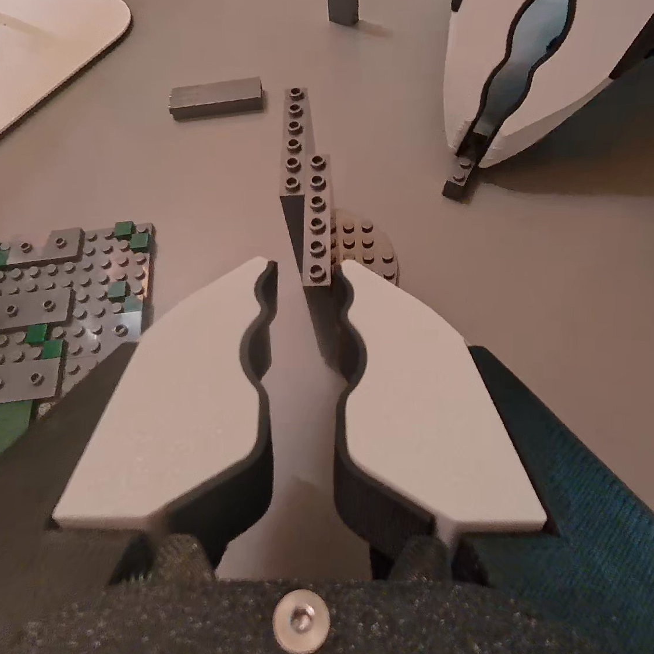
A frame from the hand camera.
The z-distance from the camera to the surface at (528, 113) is 185 mm.
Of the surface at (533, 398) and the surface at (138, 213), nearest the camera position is the surface at (533, 398).
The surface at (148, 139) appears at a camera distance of 239 mm.
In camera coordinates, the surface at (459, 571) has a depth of 66 mm.
